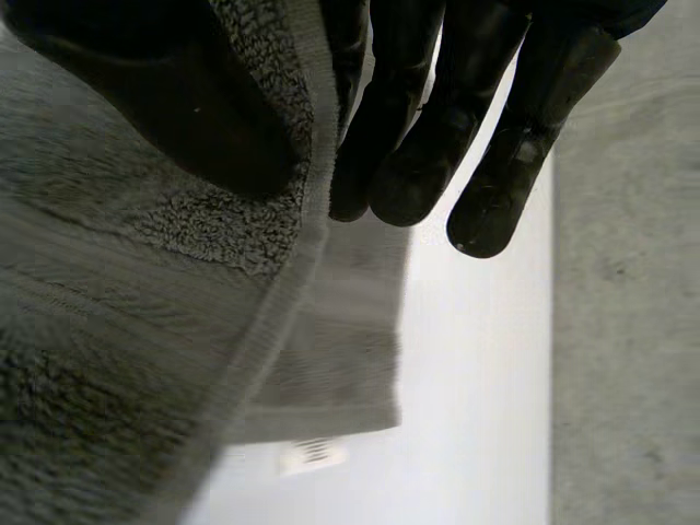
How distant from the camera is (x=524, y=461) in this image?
49.2cm

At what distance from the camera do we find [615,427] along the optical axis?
1.602ft

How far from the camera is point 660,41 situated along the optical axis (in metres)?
0.502

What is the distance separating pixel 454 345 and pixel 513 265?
13.6 centimetres

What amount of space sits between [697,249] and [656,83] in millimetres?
201

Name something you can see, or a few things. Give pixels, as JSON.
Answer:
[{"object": "white label", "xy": [308, 453]}]

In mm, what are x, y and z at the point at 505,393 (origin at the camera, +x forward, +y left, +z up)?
(476, -177, -149)

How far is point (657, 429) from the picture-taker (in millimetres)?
460

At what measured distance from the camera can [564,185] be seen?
1.844ft

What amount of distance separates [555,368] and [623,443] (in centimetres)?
10.5

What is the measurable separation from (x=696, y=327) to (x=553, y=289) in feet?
0.491

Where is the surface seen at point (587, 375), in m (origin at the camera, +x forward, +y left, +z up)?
(0.515, -0.291, -0.141)

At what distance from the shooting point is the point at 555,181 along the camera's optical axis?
0.572 metres

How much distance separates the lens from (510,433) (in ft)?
1.564

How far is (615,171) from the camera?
52.1 cm
